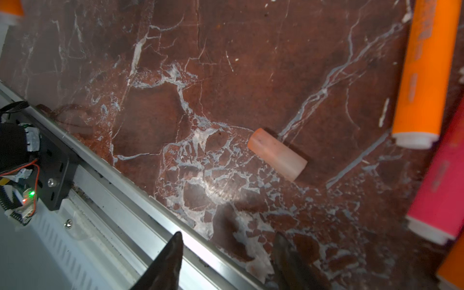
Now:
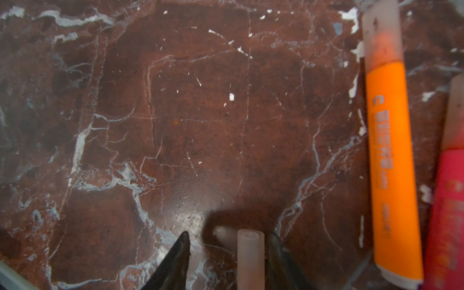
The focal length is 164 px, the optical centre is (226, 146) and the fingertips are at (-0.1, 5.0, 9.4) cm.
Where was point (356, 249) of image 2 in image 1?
[374, 128]
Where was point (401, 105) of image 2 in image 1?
out of view
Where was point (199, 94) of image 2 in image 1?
out of view
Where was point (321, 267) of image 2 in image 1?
[336, 144]
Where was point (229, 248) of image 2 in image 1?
[254, 129]
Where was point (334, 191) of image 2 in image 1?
[363, 78]
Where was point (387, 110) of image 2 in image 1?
out of view
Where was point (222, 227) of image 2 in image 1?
[250, 112]
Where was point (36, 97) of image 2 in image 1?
[105, 16]
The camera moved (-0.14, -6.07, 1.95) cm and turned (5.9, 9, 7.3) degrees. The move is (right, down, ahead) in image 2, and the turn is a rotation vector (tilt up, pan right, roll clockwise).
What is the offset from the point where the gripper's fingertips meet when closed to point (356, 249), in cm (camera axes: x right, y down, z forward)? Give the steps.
Match in image 1: (374, 128)
Lens distortion: small
Without the rotation = (374, 128) rotated by (-5.9, -9, -7.3) degrees = (330, 131)
Parallax in y = 131 − 249 = -118 px
Pixels from centre = 131 − 146 = -15 px
Depth = (focal length × move down − pixels from centre × move ahead) ÷ parallax = (164 × (-6.07) − (-15) × 1.95) ÷ (-118) = (-995.48 − (-29.25)) ÷ (-118) = -966.23 ÷ (-118) = 8.2 cm
Right of the camera ≈ 6.6 cm
Down from the camera ≈ 4.8 cm
From the fingertips = (right, down, depth) − fingertips = (6.6, 4.8, 8.2) − (-0.1, 5.0, 9.4) = (6.7, -0.2, -1.2) cm
Would closing now pinch that exact spot? no
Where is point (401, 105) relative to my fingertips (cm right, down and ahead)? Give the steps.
Match in image 1: out of view, so can't triangulate
Depth by eye ≈ 8.1 cm
Right of the camera ≈ 8.8 cm
Down from the camera ≈ -1.9 cm
From the fingertips = (right, down, depth) − fingertips = (8.8, -1.9, 8.1) − (-0.1, 5.0, 9.4) = (8.9, -6.9, -1.3) cm
Would closing now pinch that exact spot? no
